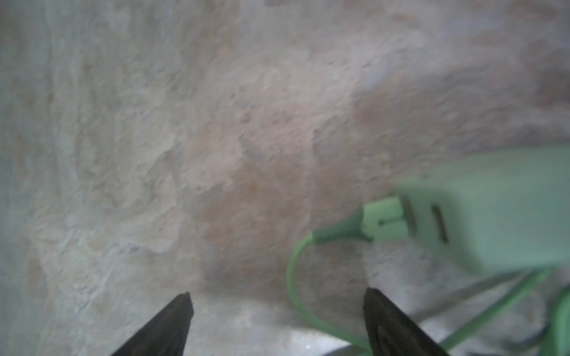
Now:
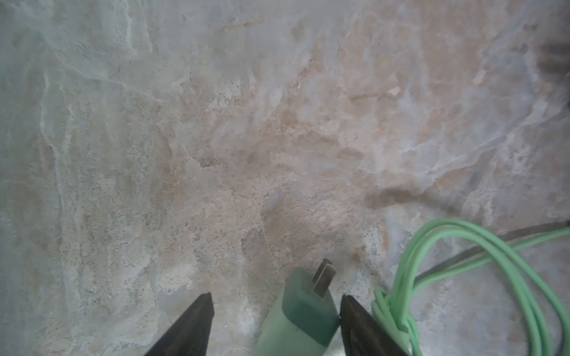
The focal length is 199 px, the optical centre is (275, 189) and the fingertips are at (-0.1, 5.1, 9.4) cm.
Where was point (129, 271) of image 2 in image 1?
[144, 154]
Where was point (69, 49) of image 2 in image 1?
out of view
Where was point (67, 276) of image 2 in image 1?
[61, 149]
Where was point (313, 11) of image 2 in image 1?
out of view
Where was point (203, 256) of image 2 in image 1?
[253, 147]
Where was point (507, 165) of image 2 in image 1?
out of view
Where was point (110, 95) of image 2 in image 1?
out of view
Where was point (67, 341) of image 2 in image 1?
[62, 231]
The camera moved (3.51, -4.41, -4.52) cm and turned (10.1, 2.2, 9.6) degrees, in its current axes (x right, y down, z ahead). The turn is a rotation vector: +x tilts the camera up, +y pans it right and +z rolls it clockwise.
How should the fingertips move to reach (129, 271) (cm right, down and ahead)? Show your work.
In image 1: (144, 154)
Lens distortion: small, but non-square pixels can throw off triangulation
Estimated depth ≈ 14.8 cm
Right of the camera ≈ -10.8 cm
Down from the camera ≈ 5.7 cm
Offset = (right, down, depth) - fingertips = (-10.8, 5.7, 14.8) - (-0.1, 5.1, 9.4) = (-10.7, 0.6, 5.4) cm
Would the fingertips close on that exact spot? no
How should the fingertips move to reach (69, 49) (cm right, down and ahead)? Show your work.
In image 1: out of view, so can't triangulate
Estimated depth ≈ 16.9 cm
Right of the camera ≈ -17.5 cm
Down from the camera ≈ -11.2 cm
Offset = (right, down, depth) - fingertips = (-17.5, -11.2, 16.9) - (-0.1, 5.1, 9.4) = (-17.4, -16.3, 7.5) cm
Would the fingertips close on that exact spot? no
